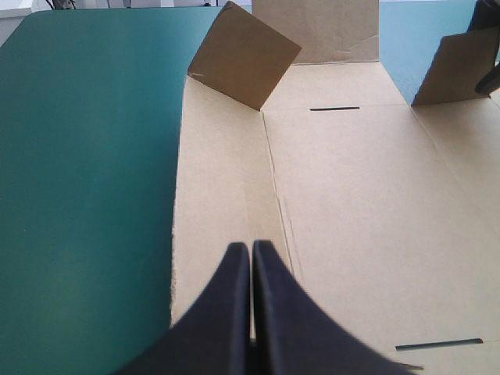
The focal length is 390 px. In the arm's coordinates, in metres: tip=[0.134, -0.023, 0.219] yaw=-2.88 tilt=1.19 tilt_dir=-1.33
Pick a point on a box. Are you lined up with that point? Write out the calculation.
Box: pixel (372, 189)
Spot straight below the gripper: below the image
Offset right in the image ≈ 0.127 m
Offset up in the image ≈ 0.188 m
Image right, in the arm's axes = (cos(yaw), sin(yaw)) = (cos(-2.88), sin(-2.88)) = (-0.966, -0.259)
Image up, in the arm's axes = (-sin(yaw), cos(yaw)) = (0.259, -0.966)
Move = offset right · image right + offset up · image up = 0.127 · (-0.966, -0.259) + 0.188 · (0.259, -0.966) = (-0.074, -0.215) m
Goal = tip + move = (0.134, -0.023) + (-0.074, -0.215) = (0.060, -0.238) m
Length of the move = √((-0.074)² + (-0.215)²) = 0.227 m
Lined up (within 0.02 m)? 0.227 ≥ 0.02, so no
